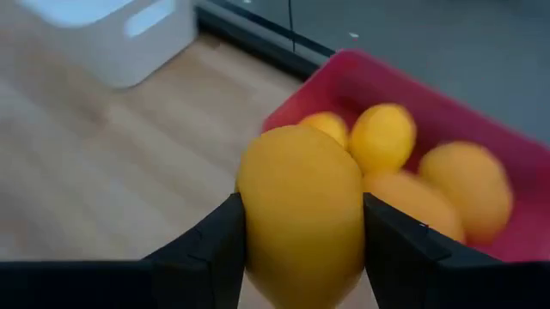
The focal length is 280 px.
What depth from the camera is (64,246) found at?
20.8 cm

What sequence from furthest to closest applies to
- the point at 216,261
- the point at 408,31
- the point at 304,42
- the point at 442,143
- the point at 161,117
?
the point at 408,31 → the point at 304,42 → the point at 161,117 → the point at 442,143 → the point at 216,261

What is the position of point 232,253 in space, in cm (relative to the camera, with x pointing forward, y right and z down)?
(7.7, -1.3, 2.7)

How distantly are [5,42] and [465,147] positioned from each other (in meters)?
0.478

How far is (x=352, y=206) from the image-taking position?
8.9cm

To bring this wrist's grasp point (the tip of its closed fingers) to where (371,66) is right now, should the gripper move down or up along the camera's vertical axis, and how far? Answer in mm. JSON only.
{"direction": "up", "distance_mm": 92}

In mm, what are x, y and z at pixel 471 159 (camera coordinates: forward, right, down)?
(198, 139, 2)

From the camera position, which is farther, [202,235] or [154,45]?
[154,45]

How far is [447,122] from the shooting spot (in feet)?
0.718

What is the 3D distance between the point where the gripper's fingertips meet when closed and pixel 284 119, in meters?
0.112

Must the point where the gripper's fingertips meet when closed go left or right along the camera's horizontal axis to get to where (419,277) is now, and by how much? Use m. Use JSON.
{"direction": "right", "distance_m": 0.023}

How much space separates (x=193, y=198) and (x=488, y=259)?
0.208 metres

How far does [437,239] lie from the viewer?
6.7cm

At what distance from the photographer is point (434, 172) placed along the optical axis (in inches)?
7.91

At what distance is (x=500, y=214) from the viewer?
187mm

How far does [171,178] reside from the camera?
0.241 m

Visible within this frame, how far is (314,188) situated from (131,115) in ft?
0.807

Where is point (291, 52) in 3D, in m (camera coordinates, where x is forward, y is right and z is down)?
(0.302, 0.015, -0.112)

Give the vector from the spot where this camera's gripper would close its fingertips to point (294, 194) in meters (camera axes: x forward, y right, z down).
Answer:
(-0.021, -0.005, -0.006)

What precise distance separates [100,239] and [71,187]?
0.187 ft

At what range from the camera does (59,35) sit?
25.3 cm

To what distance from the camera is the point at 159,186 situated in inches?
9.31

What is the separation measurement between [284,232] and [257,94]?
0.750ft

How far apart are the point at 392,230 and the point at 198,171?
19.7 cm

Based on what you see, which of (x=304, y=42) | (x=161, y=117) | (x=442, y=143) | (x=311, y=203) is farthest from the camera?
(x=304, y=42)

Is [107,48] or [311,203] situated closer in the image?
[311,203]

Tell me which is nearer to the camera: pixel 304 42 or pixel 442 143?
pixel 442 143
